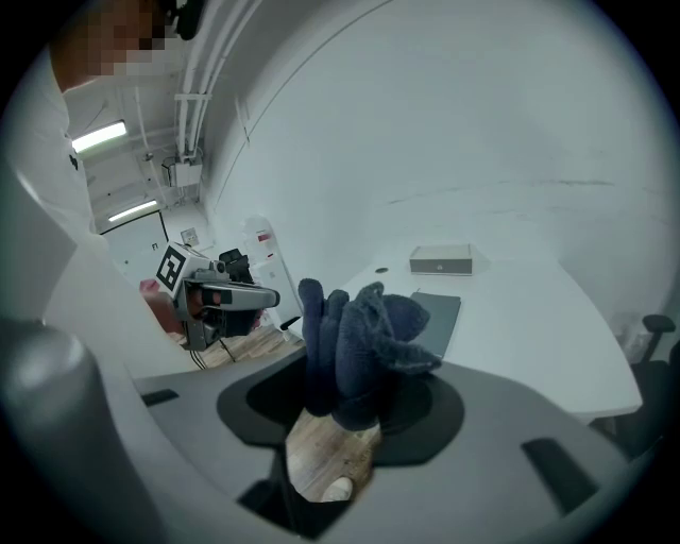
(1) What is the depth value of the point at (256, 165) in inches? Reply in plain English.
Solution: 51.7 in or so.
(2) From the camera, how far is the notebook @ (438, 313) in inches? Reply in plain English.
Solution: I'd say 14.6 in.
(3) What's the depth of the point at (352, 336) in this frame in inches? Reply in plain English.
Solution: About 3.2 in from the camera.
